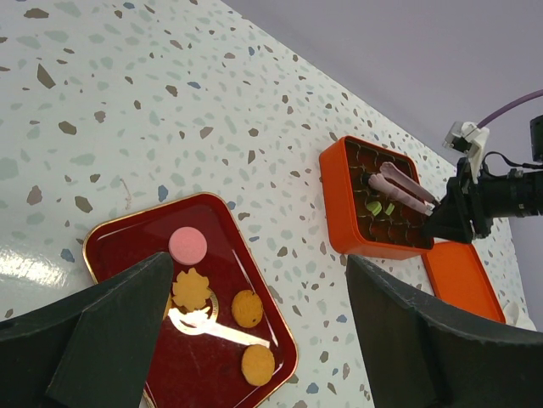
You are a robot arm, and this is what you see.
The sideways direction that takes the gripper toward the red tray @ (195,373) is left.
Horizontal side of the yellow flower-shaped cookie @ (191,291) where the fingertips appear: right
For the pink cookie @ (187,244) to be centred across the width of the image, it must move to the right.
The pink cookie @ (187,244) is the target; the vertical direction the red tray @ (195,373) needs to travel in the image is up.
